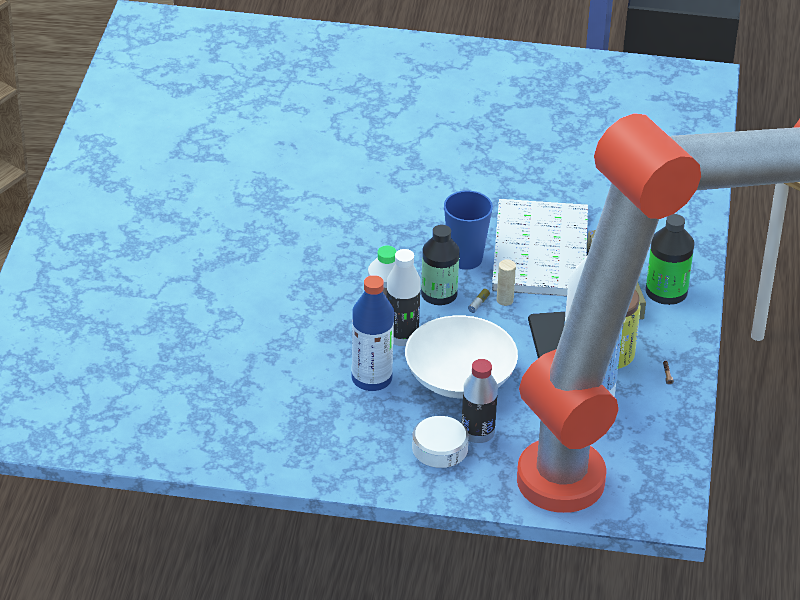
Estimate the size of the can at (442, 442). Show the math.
Physical size ≈ 8.3 cm
Endpoints: (412, 442), (467, 442)
Size in the image = 467 − 412 = 55 px
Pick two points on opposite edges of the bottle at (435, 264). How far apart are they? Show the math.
Physical size ≈ 5.8 cm
Endpoints: (422, 264), (458, 265)
Size in the image = √((458 − 422)² + (265 − 264)²) = 36 px
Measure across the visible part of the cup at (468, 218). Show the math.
Physical size ≈ 12.7 cm
Endpoints: (468, 191), (468, 268)
Size in the image = 268 − 191 = 77 px
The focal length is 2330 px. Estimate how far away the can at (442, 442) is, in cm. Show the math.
Distance from the camera = focal length × physical size ÷ size in the image = 2330 × 8.3 ÷ 55 = 351.6 cm
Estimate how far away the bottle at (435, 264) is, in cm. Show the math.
Distance from the camera = focal length × physical size ÷ size in the image = 2330 × 5.8 ÷ 36 = 375.4 cm
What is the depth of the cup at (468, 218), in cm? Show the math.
Distance from the camera = focal length × physical size ÷ size in the image = 2330 × 12.7 ÷ 77 = 384.3 cm
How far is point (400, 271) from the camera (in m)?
3.631
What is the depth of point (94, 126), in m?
4.135
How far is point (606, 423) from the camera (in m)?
3.372
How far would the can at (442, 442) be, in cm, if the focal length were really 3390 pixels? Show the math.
Distance from the camera = focal length × physical size ÷ size in the image = 3390 × 8.3 ÷ 55 = 511.6 cm
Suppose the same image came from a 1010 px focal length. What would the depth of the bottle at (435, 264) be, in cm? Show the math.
Distance from the camera = focal length × physical size ÷ size in the image = 1010 × 5.8 ÷ 36 = 162.7 cm
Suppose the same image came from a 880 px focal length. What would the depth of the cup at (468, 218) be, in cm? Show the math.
Distance from the camera = focal length × physical size ÷ size in the image = 880 × 12.7 ÷ 77 = 145.1 cm
